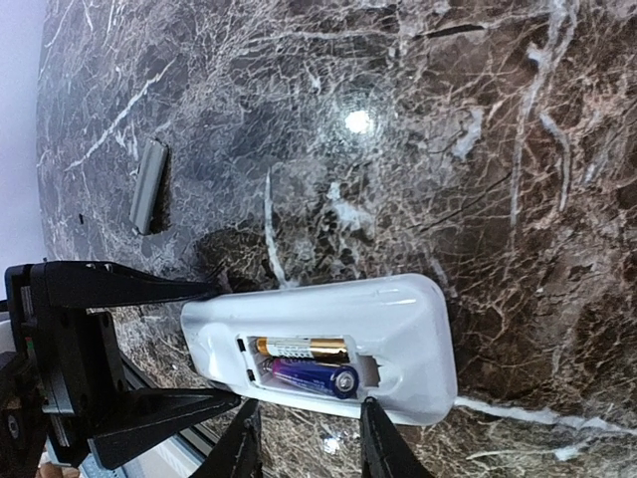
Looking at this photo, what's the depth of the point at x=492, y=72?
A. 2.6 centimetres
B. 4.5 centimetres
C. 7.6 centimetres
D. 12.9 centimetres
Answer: C. 7.6 centimetres
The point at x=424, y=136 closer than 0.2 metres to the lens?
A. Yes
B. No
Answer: A. Yes
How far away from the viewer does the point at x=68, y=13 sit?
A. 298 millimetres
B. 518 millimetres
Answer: A. 298 millimetres
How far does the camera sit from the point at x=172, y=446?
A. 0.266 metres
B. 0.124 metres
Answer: A. 0.266 metres
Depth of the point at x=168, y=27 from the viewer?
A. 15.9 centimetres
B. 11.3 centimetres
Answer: A. 15.9 centimetres
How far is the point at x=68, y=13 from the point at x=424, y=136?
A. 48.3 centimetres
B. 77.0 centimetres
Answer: A. 48.3 centimetres
